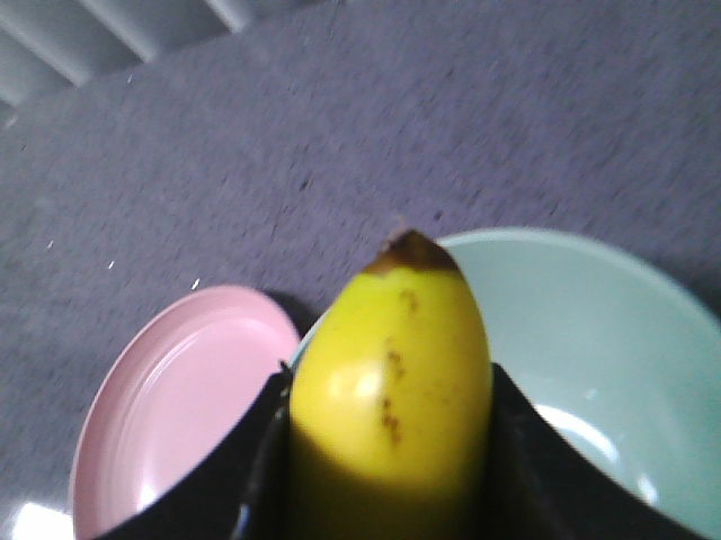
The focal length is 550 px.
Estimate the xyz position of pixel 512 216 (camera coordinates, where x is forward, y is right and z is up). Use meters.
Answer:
(0.344, 0.092, 0.026)

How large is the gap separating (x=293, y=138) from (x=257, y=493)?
440mm

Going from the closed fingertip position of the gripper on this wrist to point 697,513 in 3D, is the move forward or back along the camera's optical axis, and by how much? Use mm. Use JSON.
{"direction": "forward", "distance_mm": 75}

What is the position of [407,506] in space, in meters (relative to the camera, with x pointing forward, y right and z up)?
(0.079, 0.006, -0.036)

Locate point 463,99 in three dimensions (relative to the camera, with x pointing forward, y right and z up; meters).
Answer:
(0.406, 0.072, 0.117)

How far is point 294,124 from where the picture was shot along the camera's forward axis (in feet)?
1.63

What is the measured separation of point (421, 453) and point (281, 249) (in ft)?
1.19

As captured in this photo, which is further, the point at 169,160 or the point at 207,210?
the point at 169,160

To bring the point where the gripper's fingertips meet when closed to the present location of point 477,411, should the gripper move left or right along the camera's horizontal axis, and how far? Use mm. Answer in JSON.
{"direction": "right", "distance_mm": 17}

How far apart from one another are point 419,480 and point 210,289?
351mm

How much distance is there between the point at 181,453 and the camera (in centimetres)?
38.5

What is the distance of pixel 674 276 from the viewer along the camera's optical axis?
28.3 cm

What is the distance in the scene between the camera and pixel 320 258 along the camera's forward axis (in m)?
0.41

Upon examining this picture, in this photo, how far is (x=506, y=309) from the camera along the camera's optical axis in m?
0.26

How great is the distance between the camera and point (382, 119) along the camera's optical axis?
0.44 m

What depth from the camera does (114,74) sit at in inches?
28.85

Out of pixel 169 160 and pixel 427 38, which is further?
pixel 169 160

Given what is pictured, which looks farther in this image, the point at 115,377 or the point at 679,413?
the point at 115,377

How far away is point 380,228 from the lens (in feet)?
1.29

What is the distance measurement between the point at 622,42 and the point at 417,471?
364 mm

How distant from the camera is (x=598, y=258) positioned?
7.98 inches

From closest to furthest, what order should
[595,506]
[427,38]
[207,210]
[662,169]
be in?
[595,506] < [662,169] < [427,38] < [207,210]

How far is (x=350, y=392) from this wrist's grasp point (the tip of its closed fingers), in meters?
0.04

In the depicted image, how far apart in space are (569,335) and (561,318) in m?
0.01

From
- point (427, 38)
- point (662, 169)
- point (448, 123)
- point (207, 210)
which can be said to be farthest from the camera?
point (207, 210)

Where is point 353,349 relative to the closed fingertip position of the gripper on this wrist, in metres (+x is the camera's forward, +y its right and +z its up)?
(-0.031, -0.003, 0.017)

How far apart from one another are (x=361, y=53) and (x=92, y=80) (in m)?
0.45
